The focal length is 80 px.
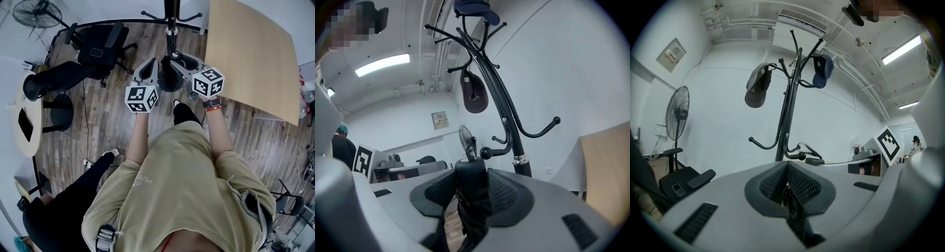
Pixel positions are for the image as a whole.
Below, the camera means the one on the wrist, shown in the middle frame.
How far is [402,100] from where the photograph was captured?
2.098 metres

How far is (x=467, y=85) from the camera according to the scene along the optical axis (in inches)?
18.14

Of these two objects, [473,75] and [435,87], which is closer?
[473,75]

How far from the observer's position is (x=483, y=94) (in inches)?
17.47

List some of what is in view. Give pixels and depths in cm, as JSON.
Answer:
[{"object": "stand", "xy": [506, 115], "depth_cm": 21.2}]

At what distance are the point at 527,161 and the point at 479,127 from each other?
1.704 m

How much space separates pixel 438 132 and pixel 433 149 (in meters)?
0.522

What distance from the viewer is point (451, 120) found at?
8.686 feet

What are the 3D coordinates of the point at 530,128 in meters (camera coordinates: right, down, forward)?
(0.740, 0.028, 0.887)

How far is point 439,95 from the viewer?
2697 millimetres

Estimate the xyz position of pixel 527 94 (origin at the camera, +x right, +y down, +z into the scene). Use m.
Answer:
(0.673, -0.386, 0.831)

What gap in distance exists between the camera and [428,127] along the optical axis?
2.272 m

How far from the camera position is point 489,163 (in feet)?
5.946

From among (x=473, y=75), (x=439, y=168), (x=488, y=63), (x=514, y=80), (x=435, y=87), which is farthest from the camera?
(x=435, y=87)

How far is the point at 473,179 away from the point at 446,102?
2.953m

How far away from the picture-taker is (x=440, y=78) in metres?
2.248

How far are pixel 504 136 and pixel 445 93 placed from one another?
8.517 feet

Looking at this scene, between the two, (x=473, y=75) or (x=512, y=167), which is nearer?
(x=473, y=75)
